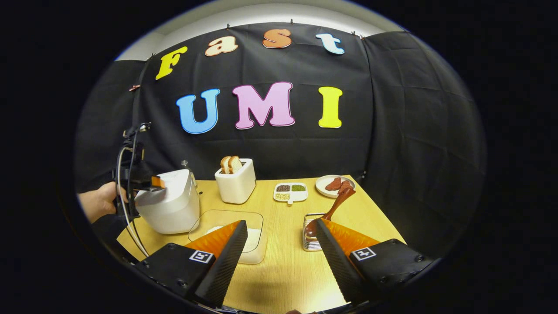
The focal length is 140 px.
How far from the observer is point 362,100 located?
77.5cm

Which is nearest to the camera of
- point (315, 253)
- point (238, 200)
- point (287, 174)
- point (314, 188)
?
point (315, 253)

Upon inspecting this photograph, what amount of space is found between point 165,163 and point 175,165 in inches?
3.46

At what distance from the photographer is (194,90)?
2.190 feet

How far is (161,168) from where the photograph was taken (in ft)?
2.495

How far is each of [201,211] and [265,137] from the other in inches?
23.01

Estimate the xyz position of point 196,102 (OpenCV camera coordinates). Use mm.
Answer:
(-533, -415, 701)

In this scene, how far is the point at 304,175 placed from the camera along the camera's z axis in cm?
93.3

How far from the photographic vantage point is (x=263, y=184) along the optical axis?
75.1cm

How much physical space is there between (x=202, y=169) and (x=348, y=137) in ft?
3.380

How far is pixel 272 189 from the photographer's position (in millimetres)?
697

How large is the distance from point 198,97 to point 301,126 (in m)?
0.695

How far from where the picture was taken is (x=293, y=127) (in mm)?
821

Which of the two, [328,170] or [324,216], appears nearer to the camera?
[324,216]

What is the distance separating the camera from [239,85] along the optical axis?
703 millimetres

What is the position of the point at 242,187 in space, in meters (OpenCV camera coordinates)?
(-0.161, 0.132, 0.569)

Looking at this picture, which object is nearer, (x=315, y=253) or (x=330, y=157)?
(x=315, y=253)

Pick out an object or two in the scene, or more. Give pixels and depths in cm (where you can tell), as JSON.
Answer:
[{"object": "toaster", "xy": [236, 183], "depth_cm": 54.3}, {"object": "wooden spoon", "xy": [341, 198], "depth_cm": 33.4}, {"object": "wire chopstick holder", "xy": [312, 246]}, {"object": "small plate", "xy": [322, 184], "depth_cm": 68.7}, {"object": "white rice cooker", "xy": [168, 207], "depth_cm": 30.7}]
